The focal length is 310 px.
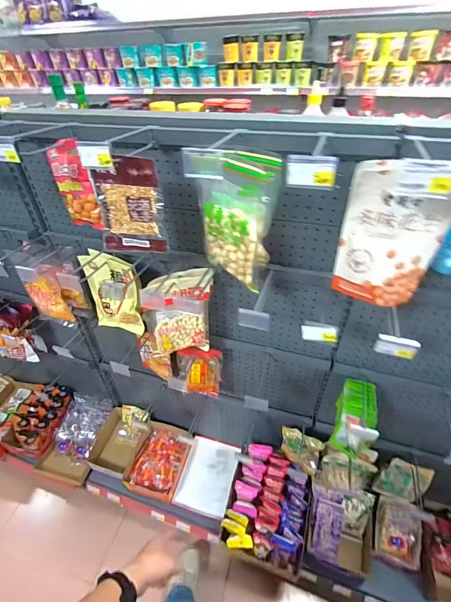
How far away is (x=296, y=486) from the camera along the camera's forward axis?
1.264 metres

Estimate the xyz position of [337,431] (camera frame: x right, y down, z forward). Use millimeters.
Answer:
(307, 356, 874)

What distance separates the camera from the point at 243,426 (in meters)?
1.340

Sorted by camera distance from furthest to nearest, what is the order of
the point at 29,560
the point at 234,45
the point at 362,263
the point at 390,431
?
the point at 234,45, the point at 29,560, the point at 390,431, the point at 362,263

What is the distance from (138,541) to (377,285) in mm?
1489

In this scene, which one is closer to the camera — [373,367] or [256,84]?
[373,367]

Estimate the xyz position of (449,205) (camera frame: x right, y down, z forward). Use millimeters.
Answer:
(340, -145, 473)

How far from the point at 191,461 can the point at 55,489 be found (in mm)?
682

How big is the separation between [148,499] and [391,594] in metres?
0.928

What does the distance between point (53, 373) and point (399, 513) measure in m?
1.584

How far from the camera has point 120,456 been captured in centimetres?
151.1

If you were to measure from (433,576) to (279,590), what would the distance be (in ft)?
1.789

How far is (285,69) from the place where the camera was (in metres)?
1.670

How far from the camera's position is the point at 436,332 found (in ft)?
2.494

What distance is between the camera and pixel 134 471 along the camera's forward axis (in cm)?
134.6

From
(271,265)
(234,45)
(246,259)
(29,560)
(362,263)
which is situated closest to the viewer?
(362,263)

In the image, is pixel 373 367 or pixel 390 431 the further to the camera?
pixel 390 431

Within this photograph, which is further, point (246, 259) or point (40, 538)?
point (40, 538)

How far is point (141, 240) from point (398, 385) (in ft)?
2.628

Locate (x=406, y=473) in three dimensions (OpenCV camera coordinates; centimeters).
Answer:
(60.5, 57.6, 107.3)

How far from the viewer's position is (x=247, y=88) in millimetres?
1774

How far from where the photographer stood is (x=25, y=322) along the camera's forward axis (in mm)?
1158

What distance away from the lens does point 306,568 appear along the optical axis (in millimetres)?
1122
